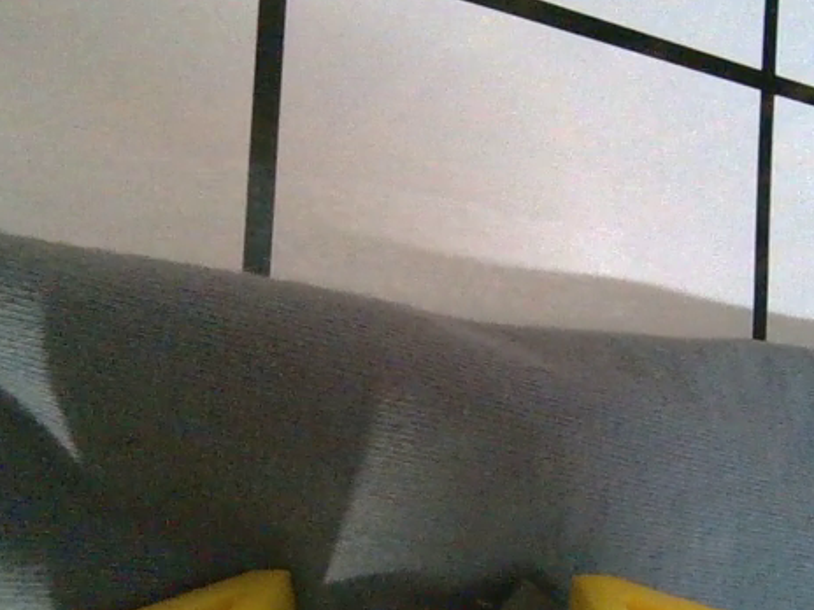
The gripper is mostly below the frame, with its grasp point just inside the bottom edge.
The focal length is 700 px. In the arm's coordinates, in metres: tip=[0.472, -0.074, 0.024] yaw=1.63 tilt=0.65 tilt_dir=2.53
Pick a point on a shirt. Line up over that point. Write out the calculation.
Shirt: at (565, 440)
Where the gripper would land: (431, 608)
Offset right in the picture ≈ 0.020 m
Offset up in the picture ≈ 0.022 m
Picture right, in the arm's axes = (cos(yaw), sin(yaw)) = (cos(1.63), sin(1.63)) = (-0.059, 0.998)
Picture up, in the arm's axes = (-sin(yaw), cos(yaw)) = (-0.998, -0.059)
Move = offset right × picture right + offset up × picture up = 0.020 × (-0.059, 0.998) + 0.022 × (-0.998, -0.059) = (-0.023, 0.019) m
New position = tip + move = (0.472, -0.074) + (-0.023, 0.019) = (0.449, -0.055) m
Distance to move = √((-0.023)² + 0.019²) = 0.030 m
Lined up already (within 0.02 m)? 0.030 ≥ 0.02, so no
